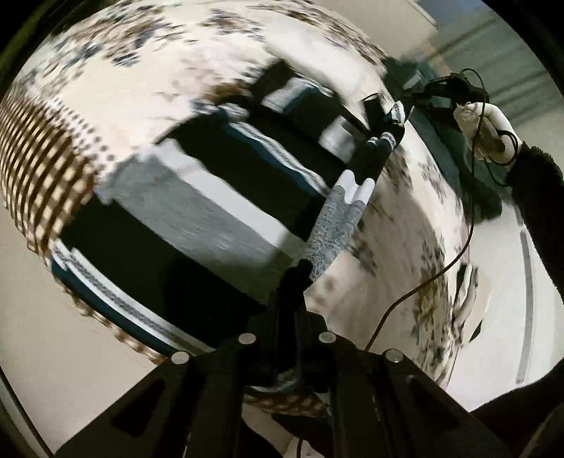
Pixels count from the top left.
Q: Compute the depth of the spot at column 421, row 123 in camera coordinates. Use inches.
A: It's 23.3 in away.
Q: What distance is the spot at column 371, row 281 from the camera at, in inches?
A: The spot at column 371, row 281 sits about 13.2 in away.
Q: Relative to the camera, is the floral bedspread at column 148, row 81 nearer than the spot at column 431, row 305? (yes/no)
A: yes
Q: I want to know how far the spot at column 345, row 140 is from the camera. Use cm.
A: The depth is 36.8 cm.
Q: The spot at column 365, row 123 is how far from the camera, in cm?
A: Depth: 45.4 cm.
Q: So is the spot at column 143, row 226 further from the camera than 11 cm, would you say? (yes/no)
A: yes
